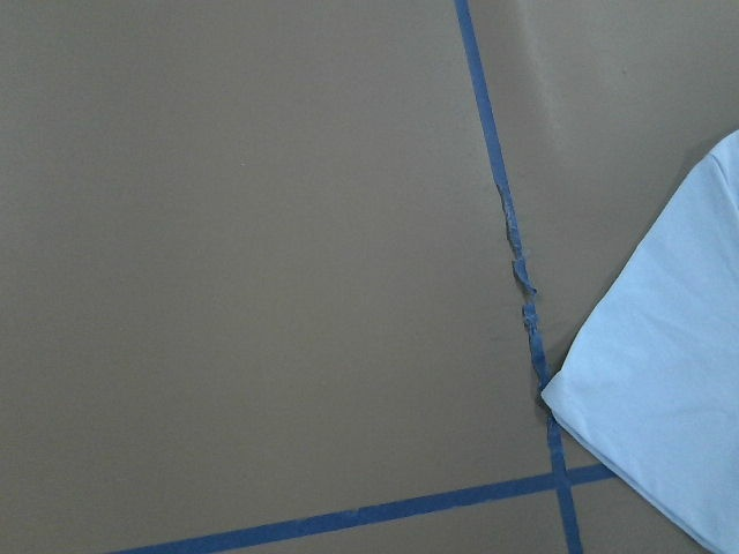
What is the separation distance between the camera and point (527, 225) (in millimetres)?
384

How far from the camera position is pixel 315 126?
0.38 m

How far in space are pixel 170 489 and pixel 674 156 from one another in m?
0.43

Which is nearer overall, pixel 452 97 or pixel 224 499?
pixel 224 499

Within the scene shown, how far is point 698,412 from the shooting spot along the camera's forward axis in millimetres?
364

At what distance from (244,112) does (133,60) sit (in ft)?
0.28

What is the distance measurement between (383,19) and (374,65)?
1.63 inches

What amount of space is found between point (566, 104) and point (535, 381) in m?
0.21

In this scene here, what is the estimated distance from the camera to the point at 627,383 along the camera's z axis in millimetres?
363

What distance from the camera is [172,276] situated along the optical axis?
34.6 cm

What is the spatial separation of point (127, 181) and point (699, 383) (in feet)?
1.35

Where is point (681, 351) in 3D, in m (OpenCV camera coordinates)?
(0.218, 0.050, 0.375)

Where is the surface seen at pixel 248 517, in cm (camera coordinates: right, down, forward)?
(-7.2, 14.1, 31.8)

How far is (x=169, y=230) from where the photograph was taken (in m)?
0.35

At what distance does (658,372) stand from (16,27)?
0.51m

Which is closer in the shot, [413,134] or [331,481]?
[331,481]

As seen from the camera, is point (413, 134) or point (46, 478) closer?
point (46, 478)

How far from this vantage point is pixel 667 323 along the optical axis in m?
0.38

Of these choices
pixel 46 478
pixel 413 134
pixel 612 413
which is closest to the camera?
pixel 46 478

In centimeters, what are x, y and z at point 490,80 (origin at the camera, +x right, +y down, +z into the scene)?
(9.1, -15.2, 40.7)

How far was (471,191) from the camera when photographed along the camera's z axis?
1.263ft

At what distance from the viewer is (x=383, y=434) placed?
339 mm

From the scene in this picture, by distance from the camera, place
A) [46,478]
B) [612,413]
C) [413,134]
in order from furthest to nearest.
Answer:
[413,134], [612,413], [46,478]
